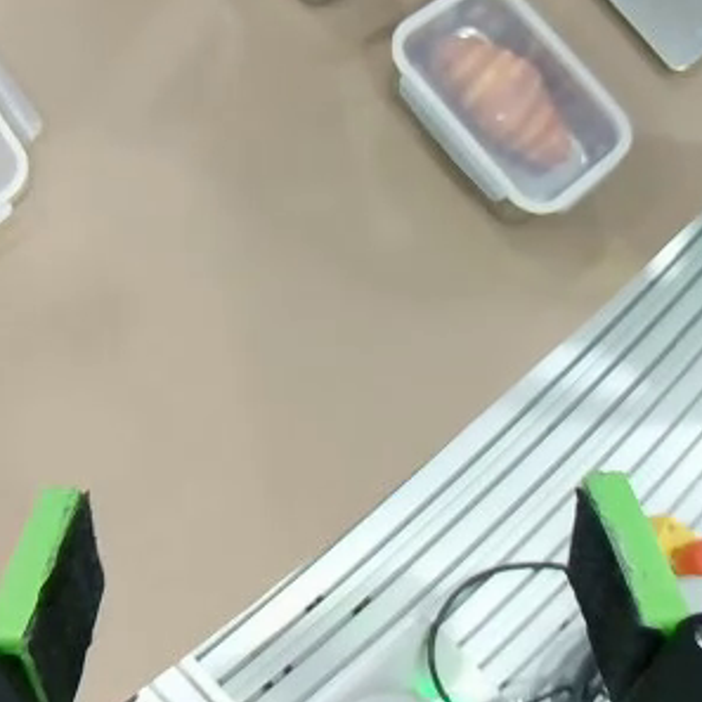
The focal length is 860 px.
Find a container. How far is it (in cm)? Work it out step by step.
Location: (485, 10)
Endpoints: (425, 8), (587, 189)
Span in pixels = √((587 - 425)² + (189 - 8)²) = 243 px
Real span ≈ 19.4 cm
Depth = focal length · real span / span in pixels = 860 · 19.4 / 243 = 68.7 cm
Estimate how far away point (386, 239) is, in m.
0.67
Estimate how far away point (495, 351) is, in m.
0.66
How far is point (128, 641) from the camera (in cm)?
55.2
